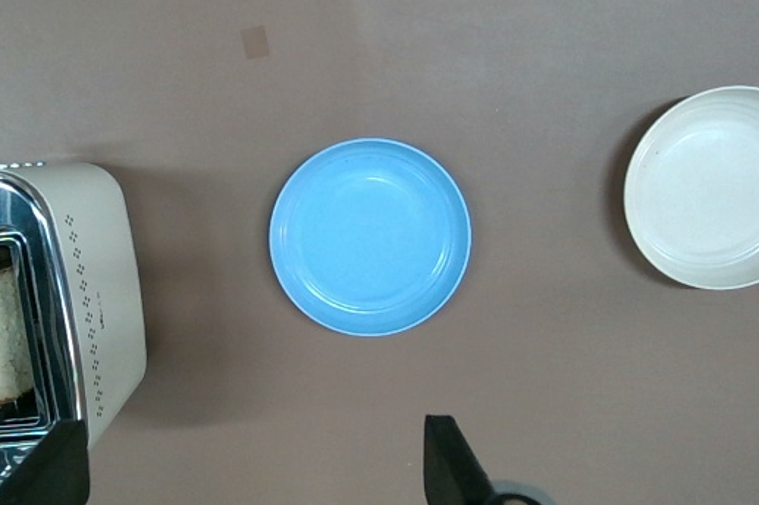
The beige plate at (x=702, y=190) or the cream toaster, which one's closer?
The cream toaster is the nearer one.
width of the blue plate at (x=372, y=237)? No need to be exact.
Around 0.20 metres, I'd say.
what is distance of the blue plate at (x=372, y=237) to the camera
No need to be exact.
Its depth is about 0.58 metres.
